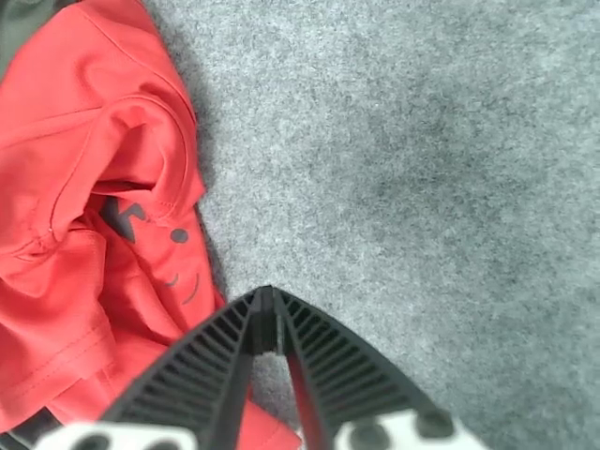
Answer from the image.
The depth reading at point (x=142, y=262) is two hundred twenty-six millimetres.
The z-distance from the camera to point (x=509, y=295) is two hundred sixteen millimetres.
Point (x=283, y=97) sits two hundred thirty-nine millimetres from the camera.
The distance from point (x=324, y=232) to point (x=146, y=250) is ninety-seven millimetres.
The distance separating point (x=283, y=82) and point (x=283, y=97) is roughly nine millimetres.
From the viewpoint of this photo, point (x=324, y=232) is two hundred thirty-three millimetres away.
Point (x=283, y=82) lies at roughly two hundred thirty-nine millimetres from the camera.
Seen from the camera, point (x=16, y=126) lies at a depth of two hundred twelve millimetres.
